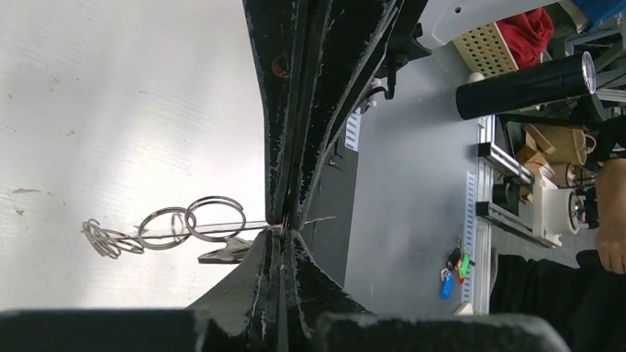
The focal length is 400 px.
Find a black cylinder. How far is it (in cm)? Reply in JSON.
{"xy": [558, 80], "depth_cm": 65.4}
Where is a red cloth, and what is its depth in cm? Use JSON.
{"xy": [526, 27], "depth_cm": 79.2}
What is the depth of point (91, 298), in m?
0.317
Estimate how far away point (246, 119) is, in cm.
43.2
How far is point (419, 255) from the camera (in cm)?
63.9
